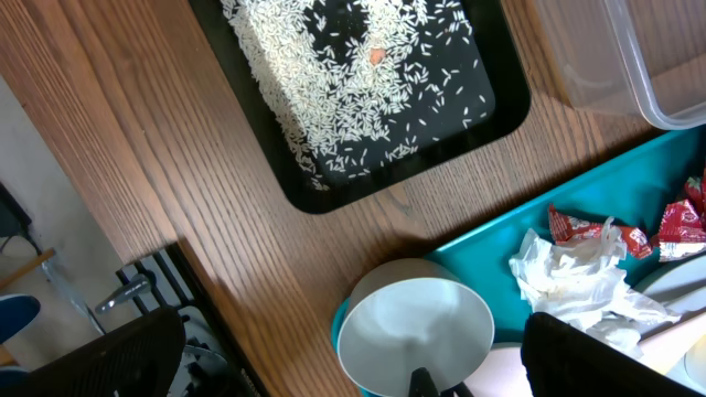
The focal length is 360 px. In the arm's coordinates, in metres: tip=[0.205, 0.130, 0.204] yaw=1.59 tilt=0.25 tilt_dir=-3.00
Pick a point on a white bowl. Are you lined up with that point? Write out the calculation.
White bowl: at (417, 323)
Where the gripper would land: (360, 192)
Offset right in the image ≈ 0.053 m
Offset up in the image ≈ -0.124 m
Image right, in the arm's axes = (cos(yaw), sin(yaw)) = (cos(1.59), sin(1.59)) = (-0.019, 1.000)
Image up, in the arm's axes = (-sin(yaw), cos(yaw)) = (-1.000, -0.019)
Move = offset right × image right + offset up × image up = 0.053 × (-0.019, 1.000) + (-0.124) × (-1.000, -0.019) = (0.123, 0.055) m
Goal = tip + move = (0.205, 0.130) + (0.123, 0.055) = (0.328, 0.185) m
Distance to move = √(0.123² + 0.055²) = 0.135 m
Lined up (within 0.02 m)? 0.135 ≥ 0.02, so no
